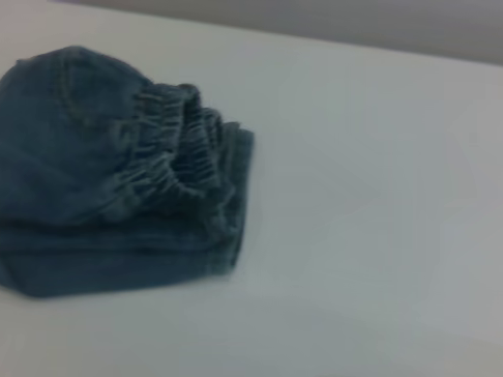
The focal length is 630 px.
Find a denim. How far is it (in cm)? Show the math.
Location: (96, 180)
Endpoints: (63, 294), (140, 74)
Span in pixels = √((140 − 63)² + (294 − 74)²) = 233 px
Real span ≈ 20.7 cm
Depth = focal length × real span ÷ span in pixels = 630 × 20.7 ÷ 233 = 56.0 cm
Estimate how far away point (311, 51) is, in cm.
74.0
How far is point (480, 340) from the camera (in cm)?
51.3
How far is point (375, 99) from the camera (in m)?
0.69
